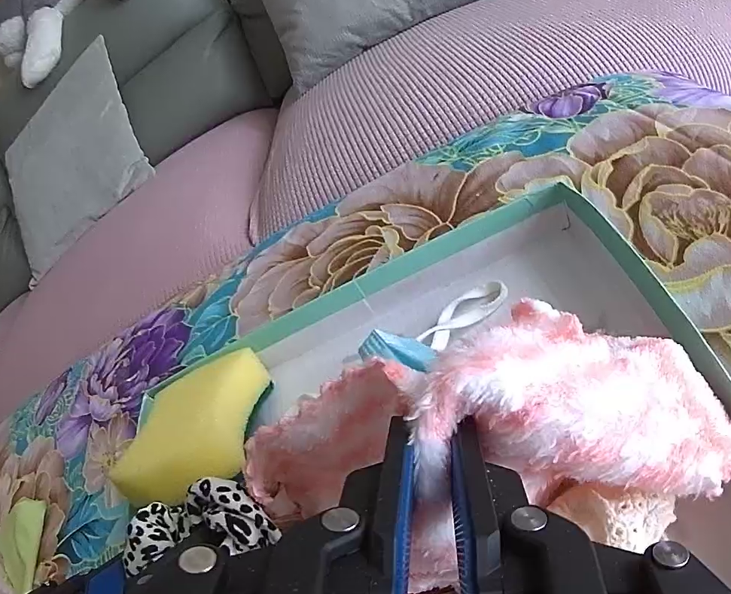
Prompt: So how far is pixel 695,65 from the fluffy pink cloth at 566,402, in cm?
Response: 45.1 centimetres.

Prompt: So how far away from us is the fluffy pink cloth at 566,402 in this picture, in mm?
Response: 104 millimetres.

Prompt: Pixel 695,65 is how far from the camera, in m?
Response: 0.338 metres.

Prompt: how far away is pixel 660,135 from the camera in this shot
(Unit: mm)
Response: 237 millimetres.

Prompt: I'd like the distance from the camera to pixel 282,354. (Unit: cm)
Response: 26.9 centimetres.

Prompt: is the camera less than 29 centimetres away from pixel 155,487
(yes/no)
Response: Yes.

